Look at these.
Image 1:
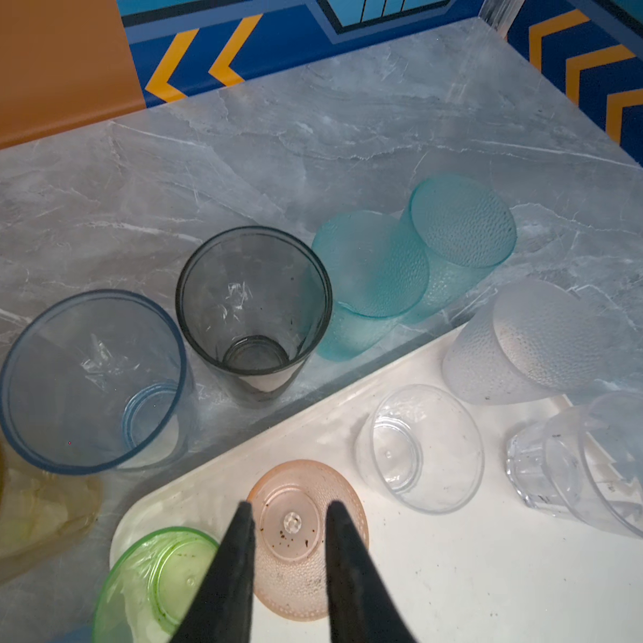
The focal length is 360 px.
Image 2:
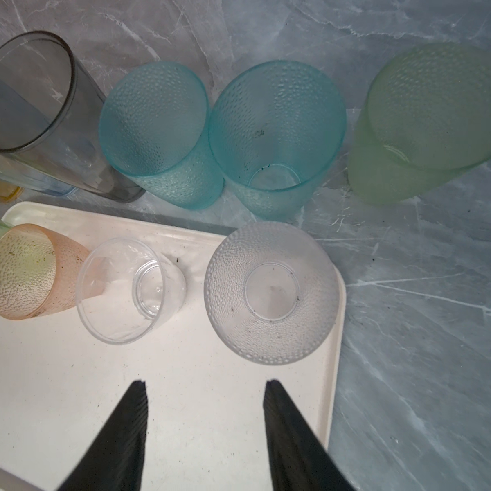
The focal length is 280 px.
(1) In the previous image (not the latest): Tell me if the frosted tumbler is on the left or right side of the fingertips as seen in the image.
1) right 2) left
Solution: 1)
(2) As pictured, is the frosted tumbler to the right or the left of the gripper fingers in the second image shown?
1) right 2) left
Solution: 2)
